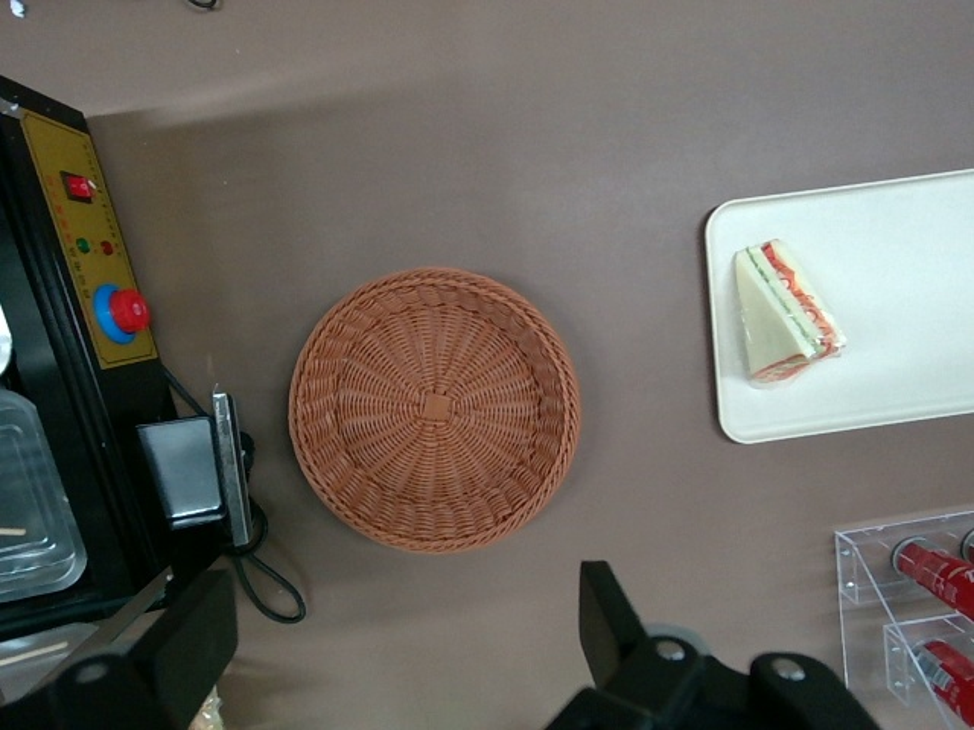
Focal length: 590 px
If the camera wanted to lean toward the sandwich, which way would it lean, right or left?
right
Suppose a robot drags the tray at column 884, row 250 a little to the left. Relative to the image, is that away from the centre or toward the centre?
toward the centre
